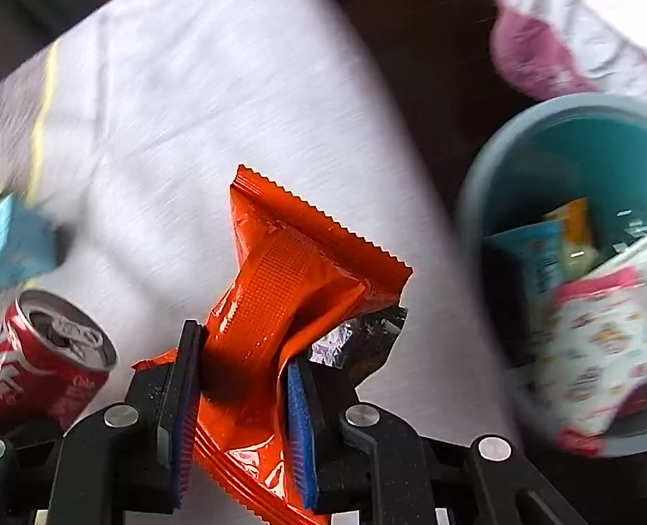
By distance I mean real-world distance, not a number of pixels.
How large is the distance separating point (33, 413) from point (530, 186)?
352 millimetres

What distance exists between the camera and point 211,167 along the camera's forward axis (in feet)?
0.813

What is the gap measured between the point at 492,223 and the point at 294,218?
22.0 cm

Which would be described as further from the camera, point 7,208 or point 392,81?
point 392,81

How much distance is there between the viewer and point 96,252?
0.250 meters

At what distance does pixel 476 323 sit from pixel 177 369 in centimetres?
14.1

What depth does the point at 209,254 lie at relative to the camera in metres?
0.229

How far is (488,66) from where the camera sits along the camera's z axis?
2.668 ft

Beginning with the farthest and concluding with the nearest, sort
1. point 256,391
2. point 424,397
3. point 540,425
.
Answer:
point 540,425, point 424,397, point 256,391

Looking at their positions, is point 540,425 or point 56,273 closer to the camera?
point 540,425

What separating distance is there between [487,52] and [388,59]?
22.6cm

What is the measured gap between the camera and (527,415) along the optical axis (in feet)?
0.703

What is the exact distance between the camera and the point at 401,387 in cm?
18.5

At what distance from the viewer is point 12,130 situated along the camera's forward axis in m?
0.326

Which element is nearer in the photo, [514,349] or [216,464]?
[216,464]

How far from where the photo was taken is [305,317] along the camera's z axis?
0.112 meters

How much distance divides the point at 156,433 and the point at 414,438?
4.9 cm

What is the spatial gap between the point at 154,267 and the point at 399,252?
136mm

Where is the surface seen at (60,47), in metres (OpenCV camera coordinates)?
(-0.266, -0.224, 0.351)

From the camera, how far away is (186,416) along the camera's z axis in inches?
3.36

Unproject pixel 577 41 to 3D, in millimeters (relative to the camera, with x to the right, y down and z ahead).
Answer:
(311, -241, 399)

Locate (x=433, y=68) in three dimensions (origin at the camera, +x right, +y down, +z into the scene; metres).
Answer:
(0.251, -0.406, 0.856)

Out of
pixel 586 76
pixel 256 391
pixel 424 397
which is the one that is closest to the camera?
pixel 256 391
